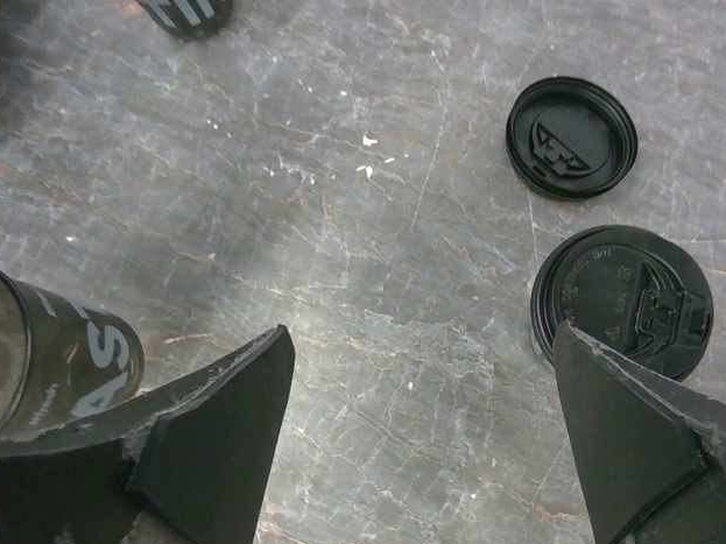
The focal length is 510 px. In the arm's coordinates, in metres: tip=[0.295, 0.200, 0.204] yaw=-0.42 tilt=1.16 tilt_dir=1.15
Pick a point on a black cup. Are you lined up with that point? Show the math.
Black cup: pixel (40, 360)
Spot straight below the gripper: (423, 384)
Error right in the picture ≈ -0.156 m
Error up in the picture ≈ -0.001 m
Picture right, in the arm's axes = (cos(yaw), sin(yaw)) = (cos(-0.42), sin(-0.42)) = (0.913, -0.408)
Picture up, in the arm's axes = (-sin(yaw), cos(yaw)) = (0.408, 0.913)
Move = error right × picture right + error up × picture up = -0.156 × (0.913, -0.408) + (-0.001) × (0.408, 0.913) = (-0.143, 0.063) m
Target = tip + move = (0.295, 0.200) + (-0.143, 0.063) = (0.152, 0.263) m
Length of the move = √((-0.143)² + 0.063²) = 0.156 m
Lined up (within 0.02 m)? 0.156 ≥ 0.02, so no
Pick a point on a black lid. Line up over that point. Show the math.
Black lid: pixel (572, 142)
Spot straight below the gripper: (423, 384)
Error right in the picture ≈ 0.107 m
Error up in the picture ≈ 0.169 m
Picture right, in the arm's axes = (cos(yaw), sin(yaw)) = (cos(-0.42), sin(-0.42)) = (0.913, -0.408)
Picture up, in the arm's axes = (-sin(yaw), cos(yaw)) = (0.408, 0.913)
Move = error right × picture right + error up × picture up = 0.107 × (0.913, -0.408) + 0.169 × (0.408, 0.913) = (0.167, 0.111) m
Target = tip + move = (0.295, 0.200) + (0.167, 0.111) = (0.462, 0.311) m
Length of the move = √(0.167² + 0.111²) = 0.201 m
Lined up already (within 0.02 m)? 0.201 ≥ 0.02, so no
